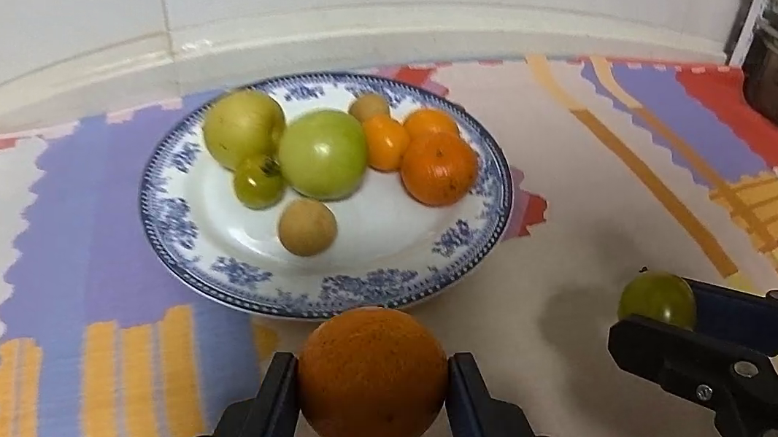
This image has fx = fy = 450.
From the camera, which is not to the right of the other, the small brown round fruit at (306, 230) or the green tomato at (659, 296)?
(A) the green tomato
(B) the small brown round fruit
B
Which way, left or right, is the wrong direction to pan the camera to centre the green tomato at (659, 296)?
(A) right
(B) left
B
Viewed upside down, would the small brown round fruit at (306, 230) look lower in the photo than the green tomato at (659, 296)?
(A) no
(B) yes
B
Suppose a depth-based mist overlay is applied to the picture. Which of the small brown round fruit at (306, 230) or the green tomato at (659, 296) would be hidden less by the mist?
(A) the small brown round fruit
(B) the green tomato
B
